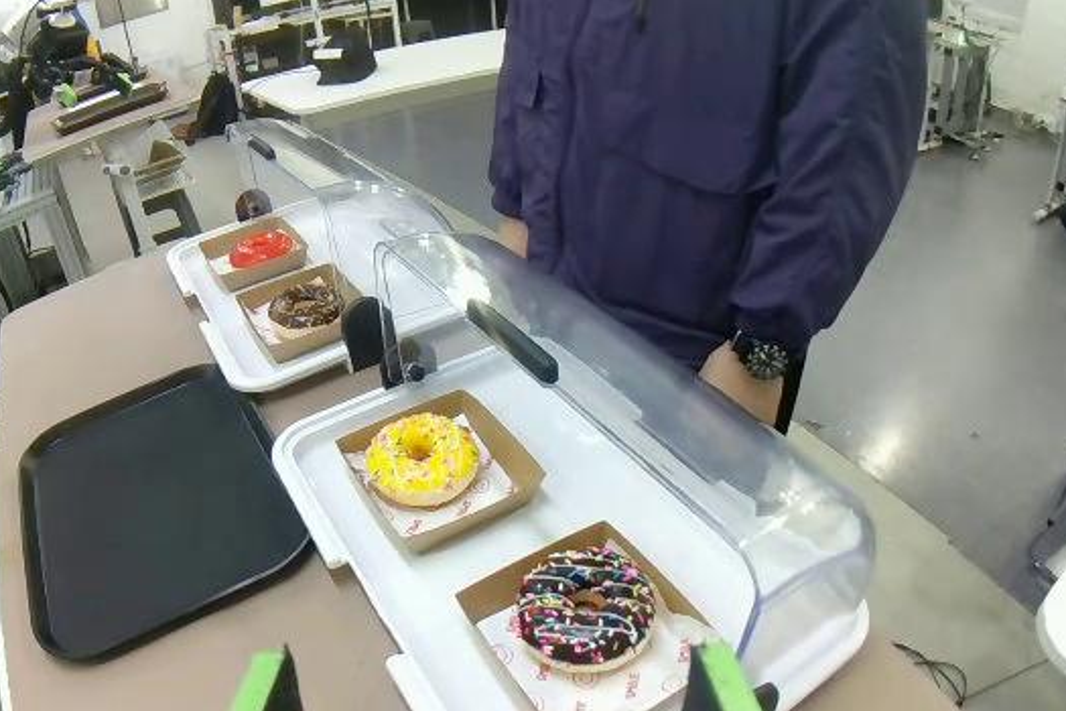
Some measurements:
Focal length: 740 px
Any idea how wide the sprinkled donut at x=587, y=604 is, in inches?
The sprinkled donut at x=587, y=604 is roughly 3.5 in across.

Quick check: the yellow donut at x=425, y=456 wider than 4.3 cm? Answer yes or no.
yes

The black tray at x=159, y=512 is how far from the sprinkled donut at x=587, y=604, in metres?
The 3D distance between the sprinkled donut at x=587, y=604 and the black tray at x=159, y=512 comes to 0.393 m.

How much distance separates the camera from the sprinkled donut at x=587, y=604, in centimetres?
The camera sees the sprinkled donut at x=587, y=604 at a depth of 45.7 cm.

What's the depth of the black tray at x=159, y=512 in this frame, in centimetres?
From where the picture was taken, the black tray at x=159, y=512 is about 63.2 cm away.

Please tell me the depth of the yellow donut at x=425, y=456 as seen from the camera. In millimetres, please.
The yellow donut at x=425, y=456 is at a depth of 595 mm.

